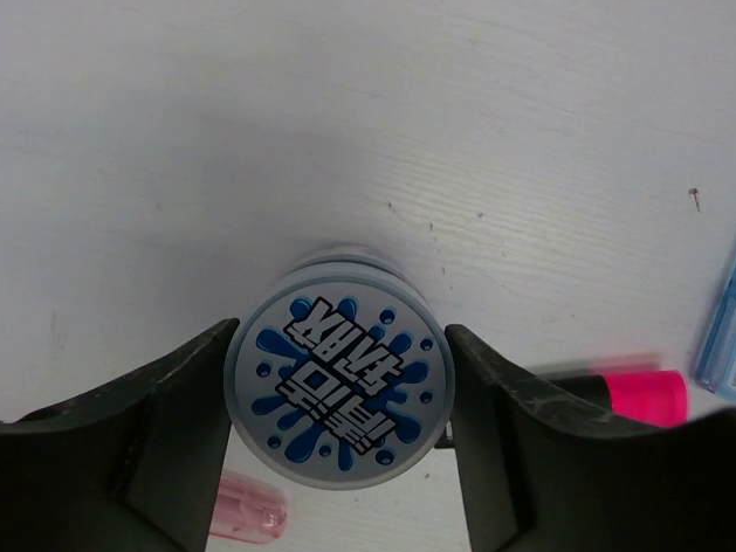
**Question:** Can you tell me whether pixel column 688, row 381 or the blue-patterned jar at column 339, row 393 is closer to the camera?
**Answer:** the blue-patterned jar at column 339, row 393

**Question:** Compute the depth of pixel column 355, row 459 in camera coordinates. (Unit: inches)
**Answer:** 5.0 inches

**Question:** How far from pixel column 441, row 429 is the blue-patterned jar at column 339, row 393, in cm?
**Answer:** 3.0 centimeters

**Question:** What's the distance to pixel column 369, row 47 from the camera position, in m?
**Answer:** 0.176 meters

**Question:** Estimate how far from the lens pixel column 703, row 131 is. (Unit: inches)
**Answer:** 7.3 inches

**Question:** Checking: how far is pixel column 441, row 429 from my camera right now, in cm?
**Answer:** 12.7 centimeters

